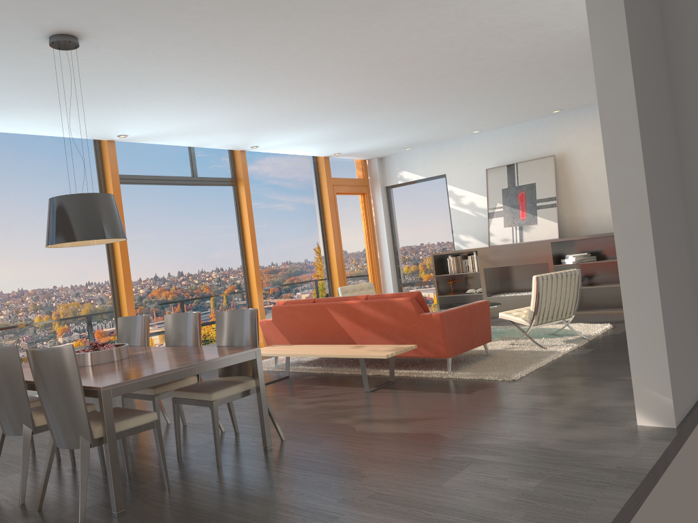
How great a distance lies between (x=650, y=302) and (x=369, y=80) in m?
3.97

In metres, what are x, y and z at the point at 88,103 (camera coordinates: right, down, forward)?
(-2.66, -1.56, 6.17)

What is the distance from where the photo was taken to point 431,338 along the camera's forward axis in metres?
5.84

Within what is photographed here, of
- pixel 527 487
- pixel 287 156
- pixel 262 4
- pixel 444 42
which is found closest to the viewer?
pixel 527 487

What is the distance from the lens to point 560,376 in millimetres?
5286

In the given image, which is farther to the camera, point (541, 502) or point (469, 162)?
point (469, 162)

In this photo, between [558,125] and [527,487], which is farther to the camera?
[558,125]

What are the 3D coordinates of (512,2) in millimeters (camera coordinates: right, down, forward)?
(1316, -2049, 4874)

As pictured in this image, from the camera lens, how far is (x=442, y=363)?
6.38 m

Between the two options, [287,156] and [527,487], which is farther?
[287,156]

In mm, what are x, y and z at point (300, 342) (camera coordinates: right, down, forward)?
(-557, 997, 7002)

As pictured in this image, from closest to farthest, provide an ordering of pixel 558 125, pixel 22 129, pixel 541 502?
1. pixel 541 502
2. pixel 22 129
3. pixel 558 125

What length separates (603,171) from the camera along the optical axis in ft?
30.5

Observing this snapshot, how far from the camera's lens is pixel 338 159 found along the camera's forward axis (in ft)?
37.7

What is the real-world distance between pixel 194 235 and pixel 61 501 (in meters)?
5.60

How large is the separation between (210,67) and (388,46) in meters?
1.65

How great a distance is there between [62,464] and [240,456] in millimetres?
1429

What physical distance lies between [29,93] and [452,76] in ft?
14.2

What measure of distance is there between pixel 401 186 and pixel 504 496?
9.17 m

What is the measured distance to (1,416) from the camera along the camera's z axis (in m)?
3.88

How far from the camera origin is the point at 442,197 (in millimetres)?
11219

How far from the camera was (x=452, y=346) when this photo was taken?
5.85 m

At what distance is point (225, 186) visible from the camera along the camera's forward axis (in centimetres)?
948
